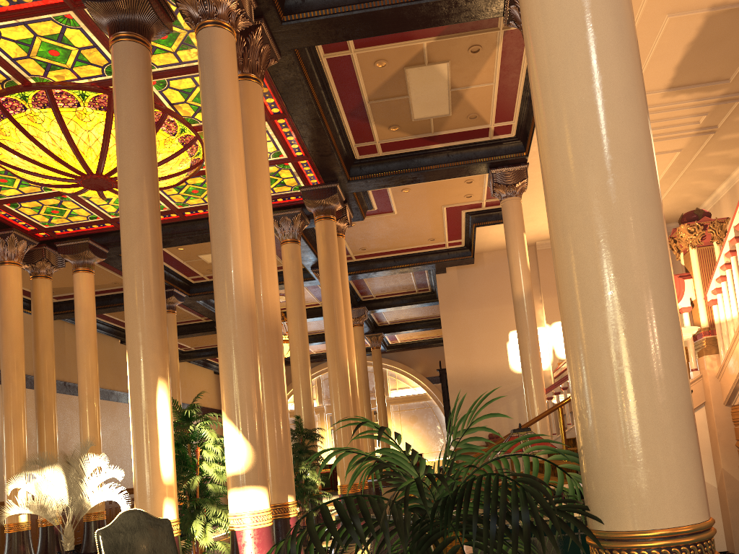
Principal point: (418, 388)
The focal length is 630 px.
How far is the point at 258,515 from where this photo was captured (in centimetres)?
527

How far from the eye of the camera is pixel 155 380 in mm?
5477

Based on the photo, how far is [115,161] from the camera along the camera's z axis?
28.0 ft

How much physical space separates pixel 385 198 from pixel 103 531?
948cm

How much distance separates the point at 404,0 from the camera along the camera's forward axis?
21.5ft

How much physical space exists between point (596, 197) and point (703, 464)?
4872 millimetres

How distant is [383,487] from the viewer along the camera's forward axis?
13.7 meters

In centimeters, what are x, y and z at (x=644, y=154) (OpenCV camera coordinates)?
(66, -70, 187)

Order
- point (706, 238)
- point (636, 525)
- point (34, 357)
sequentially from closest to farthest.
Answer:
point (636, 525)
point (706, 238)
point (34, 357)

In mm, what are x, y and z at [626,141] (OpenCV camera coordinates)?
(602, -732, 1854)

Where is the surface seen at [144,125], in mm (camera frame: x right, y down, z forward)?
(-2552, -2421, 5761)

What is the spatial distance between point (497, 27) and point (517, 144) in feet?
9.40

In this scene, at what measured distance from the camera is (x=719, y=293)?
18.9ft

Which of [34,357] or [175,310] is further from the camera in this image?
[175,310]

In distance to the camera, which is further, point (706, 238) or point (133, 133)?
point (706, 238)

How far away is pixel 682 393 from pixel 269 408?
4919 millimetres

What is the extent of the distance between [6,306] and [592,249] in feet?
38.4

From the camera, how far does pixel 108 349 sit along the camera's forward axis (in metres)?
19.2

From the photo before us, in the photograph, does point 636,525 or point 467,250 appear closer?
point 636,525

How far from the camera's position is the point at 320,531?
2.15 meters

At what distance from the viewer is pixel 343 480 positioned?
32.9 feet

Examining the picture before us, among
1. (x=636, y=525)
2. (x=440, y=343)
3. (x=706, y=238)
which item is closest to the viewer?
(x=636, y=525)

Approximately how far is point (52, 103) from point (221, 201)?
12.6ft
